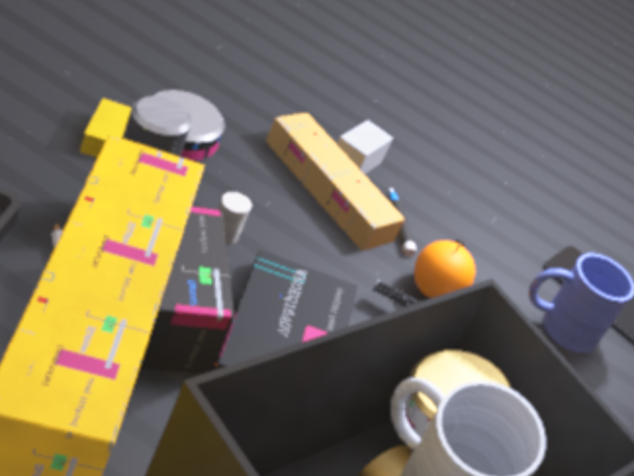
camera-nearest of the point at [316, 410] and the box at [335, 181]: the point at [316, 410]
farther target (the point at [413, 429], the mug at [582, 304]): the mug at [582, 304]
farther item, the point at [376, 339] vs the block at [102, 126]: the block at [102, 126]
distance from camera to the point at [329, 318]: 101cm
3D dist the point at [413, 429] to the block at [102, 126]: 48cm
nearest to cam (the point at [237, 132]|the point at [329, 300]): the point at [329, 300]
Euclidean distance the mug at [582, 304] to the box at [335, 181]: 30cm
